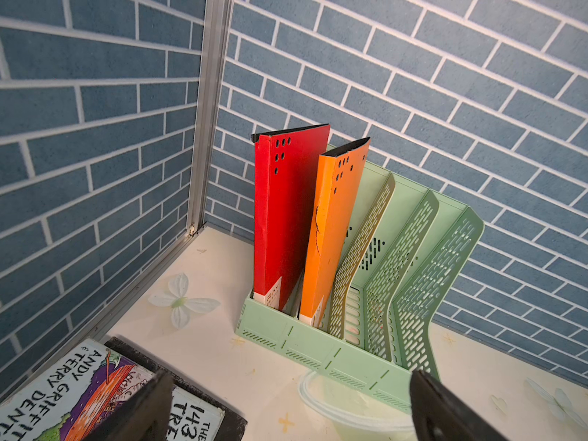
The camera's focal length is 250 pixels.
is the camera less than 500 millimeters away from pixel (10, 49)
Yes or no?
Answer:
Yes.
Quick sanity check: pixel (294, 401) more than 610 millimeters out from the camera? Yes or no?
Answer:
No.
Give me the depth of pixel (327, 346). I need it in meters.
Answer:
Roughly 0.375 meters.
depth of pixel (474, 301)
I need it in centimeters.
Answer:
59.6 centimeters from the camera.
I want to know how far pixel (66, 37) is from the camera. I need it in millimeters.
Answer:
That's 248 millimeters.
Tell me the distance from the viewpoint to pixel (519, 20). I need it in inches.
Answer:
I'd estimate 14.7 inches.
